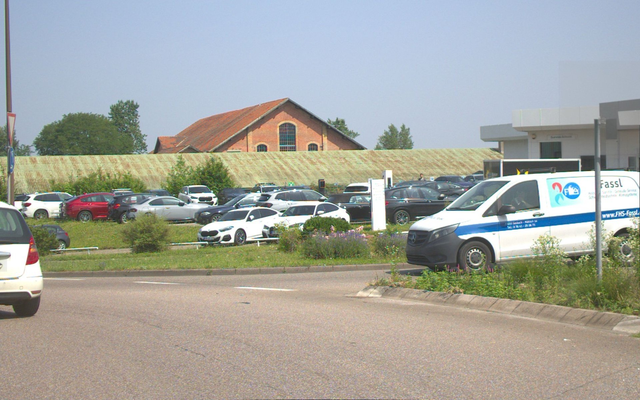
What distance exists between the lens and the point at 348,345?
37.7 feet

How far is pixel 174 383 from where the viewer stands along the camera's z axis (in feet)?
29.8

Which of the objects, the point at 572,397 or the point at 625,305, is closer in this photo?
the point at 572,397

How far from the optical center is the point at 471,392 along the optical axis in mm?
8774

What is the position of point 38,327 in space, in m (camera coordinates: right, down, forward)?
(-3.28, 1.53, 13.41)

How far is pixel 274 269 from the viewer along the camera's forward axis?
23.6 meters

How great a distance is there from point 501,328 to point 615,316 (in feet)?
4.27

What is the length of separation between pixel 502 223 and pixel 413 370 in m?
11.7

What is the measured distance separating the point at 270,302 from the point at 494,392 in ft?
25.8

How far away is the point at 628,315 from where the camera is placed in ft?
43.1

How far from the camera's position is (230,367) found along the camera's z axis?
10082 mm

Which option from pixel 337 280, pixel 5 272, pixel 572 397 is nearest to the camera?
pixel 572 397

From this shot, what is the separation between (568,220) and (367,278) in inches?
161

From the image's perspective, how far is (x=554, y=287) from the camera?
52.6 feet

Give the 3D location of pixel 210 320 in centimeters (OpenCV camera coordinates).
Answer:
(-132, 151, 1399)

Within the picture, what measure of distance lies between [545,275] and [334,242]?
352 inches

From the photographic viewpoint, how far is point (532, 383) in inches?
361

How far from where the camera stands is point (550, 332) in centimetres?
1254

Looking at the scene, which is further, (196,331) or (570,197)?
(570,197)

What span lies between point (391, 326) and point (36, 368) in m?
4.61

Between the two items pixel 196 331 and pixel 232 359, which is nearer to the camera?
pixel 232 359

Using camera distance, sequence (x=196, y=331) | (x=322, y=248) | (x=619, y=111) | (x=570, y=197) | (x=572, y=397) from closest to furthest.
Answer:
(x=572, y=397) < (x=196, y=331) < (x=619, y=111) < (x=570, y=197) < (x=322, y=248)

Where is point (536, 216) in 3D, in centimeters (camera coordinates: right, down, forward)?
(413, 38, 2152)
